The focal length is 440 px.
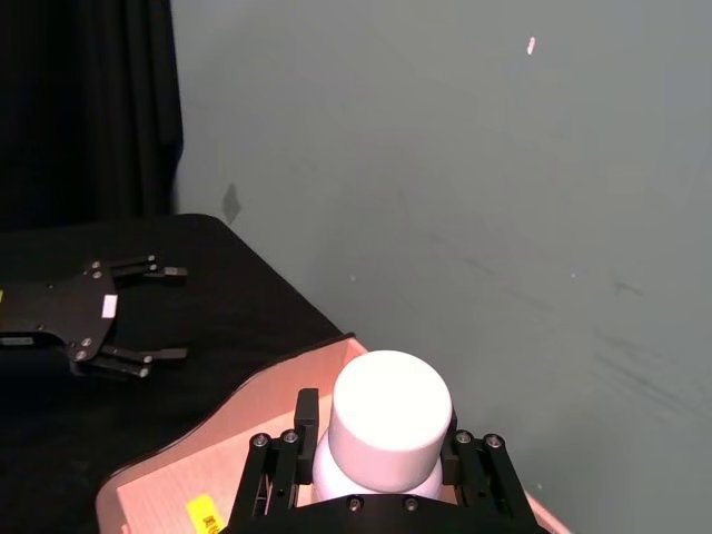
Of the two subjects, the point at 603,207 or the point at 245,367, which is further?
the point at 245,367

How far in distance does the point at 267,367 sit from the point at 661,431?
0.284 m

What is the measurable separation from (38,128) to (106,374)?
0.698 metres

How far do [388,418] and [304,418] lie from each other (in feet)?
0.121

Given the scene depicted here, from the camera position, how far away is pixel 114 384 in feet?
1.437

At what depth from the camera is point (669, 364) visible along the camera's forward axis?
0.299 metres

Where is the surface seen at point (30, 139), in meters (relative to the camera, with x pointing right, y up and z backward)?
(-0.580, 0.230, -0.780)

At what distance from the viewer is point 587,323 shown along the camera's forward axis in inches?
13.26

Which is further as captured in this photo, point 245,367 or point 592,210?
point 245,367

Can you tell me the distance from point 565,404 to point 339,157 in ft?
1.166

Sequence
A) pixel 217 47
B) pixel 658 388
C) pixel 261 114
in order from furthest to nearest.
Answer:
pixel 217 47 → pixel 261 114 → pixel 658 388

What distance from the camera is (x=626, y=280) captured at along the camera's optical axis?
0.309 meters

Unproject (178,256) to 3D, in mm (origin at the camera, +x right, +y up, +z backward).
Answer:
(-271, 17, -678)

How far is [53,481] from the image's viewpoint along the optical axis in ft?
1.127

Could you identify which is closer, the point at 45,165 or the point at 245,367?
the point at 245,367

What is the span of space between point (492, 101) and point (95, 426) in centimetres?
45.0

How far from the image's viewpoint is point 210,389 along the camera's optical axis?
0.453m

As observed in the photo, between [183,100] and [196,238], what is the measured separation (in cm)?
31.4

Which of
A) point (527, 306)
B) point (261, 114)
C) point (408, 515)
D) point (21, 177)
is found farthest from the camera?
point (21, 177)

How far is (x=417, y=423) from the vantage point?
0.119m

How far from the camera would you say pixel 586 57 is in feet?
0.989

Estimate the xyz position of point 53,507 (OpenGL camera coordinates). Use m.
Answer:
(-0.225, -0.181, -0.326)

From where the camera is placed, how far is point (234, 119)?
2.347ft
